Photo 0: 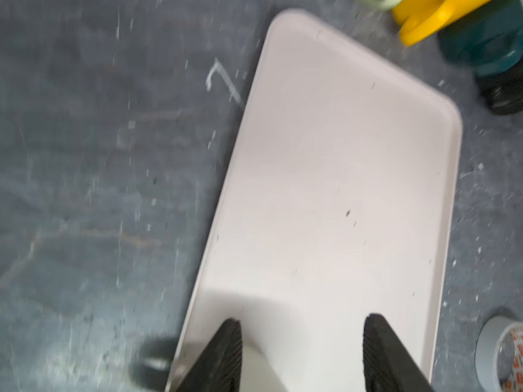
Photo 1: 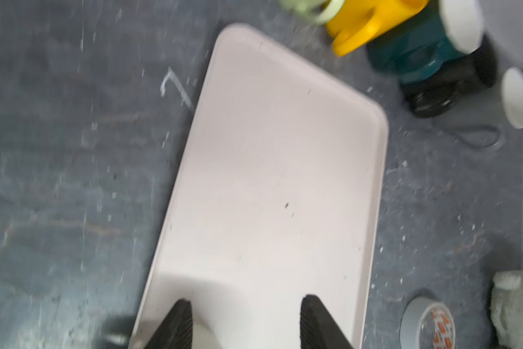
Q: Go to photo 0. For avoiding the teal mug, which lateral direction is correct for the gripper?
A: left
